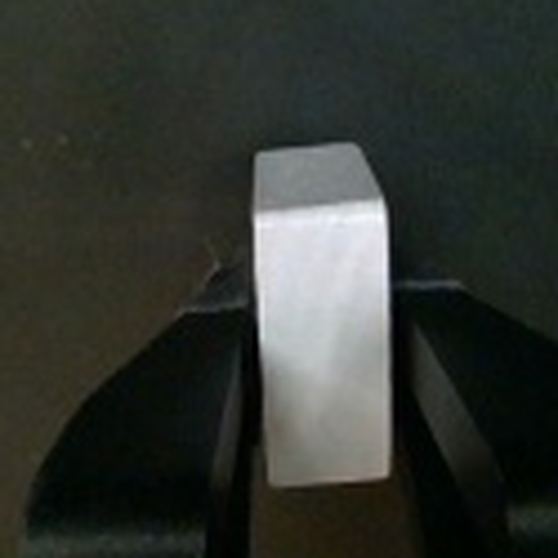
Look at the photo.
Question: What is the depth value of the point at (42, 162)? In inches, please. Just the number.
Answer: 5.1

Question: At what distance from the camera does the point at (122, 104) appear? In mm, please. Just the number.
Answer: 126

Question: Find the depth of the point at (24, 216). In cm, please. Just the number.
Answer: 13.2

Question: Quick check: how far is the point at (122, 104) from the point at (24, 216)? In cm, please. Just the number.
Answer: 2.5

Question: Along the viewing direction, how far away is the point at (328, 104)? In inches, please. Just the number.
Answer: 5.0

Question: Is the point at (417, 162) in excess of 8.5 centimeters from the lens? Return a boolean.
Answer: True

